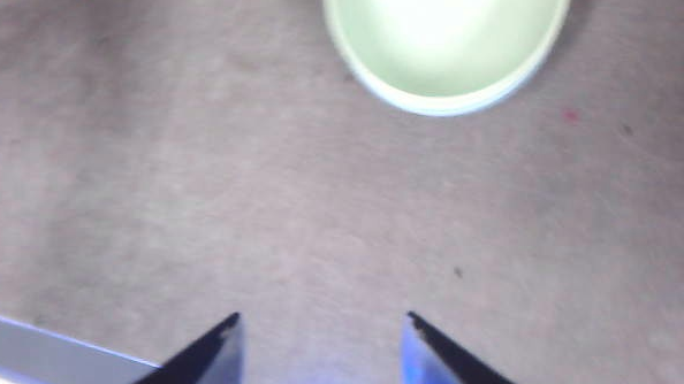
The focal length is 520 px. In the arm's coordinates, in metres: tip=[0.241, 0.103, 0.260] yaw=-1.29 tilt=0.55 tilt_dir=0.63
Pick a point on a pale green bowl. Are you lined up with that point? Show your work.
Pale green bowl: at (442, 31)
Where the gripper would land: (392, 311)
Error right in the image: about 0.039 m
Error up in the image: about 0.202 m
Image right, in the arm's axes = (cos(yaw), sin(yaw)) = (cos(-1.29), sin(-1.29)) = (0.277, -0.961)
Image up, in the arm's axes = (-sin(yaw), cos(yaw)) = (0.961, 0.277)
Move = error right * image right + error up * image up = 0.039 * (0.277, -0.961) + 0.202 * (0.961, 0.277) = (0.205, 0.018) m
New position = tip + move = (0.241, 0.103) + (0.205, 0.018) = (0.446, 0.121) m
Distance to move = sqrt(0.205^2 + 0.018^2) = 0.206 m
Lined up (within 0.02 m)? 0.206 >= 0.02, so no
